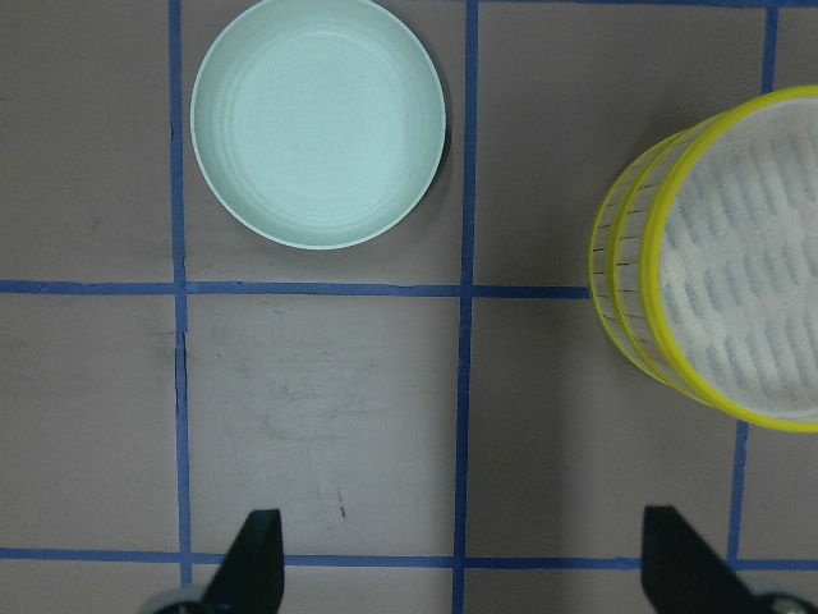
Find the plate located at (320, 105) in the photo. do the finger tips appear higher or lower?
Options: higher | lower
lower
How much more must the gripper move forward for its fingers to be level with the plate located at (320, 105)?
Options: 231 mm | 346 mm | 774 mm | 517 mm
346 mm
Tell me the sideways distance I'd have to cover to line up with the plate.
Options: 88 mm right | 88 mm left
88 mm left
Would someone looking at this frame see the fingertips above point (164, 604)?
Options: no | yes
yes
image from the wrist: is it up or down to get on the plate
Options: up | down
up
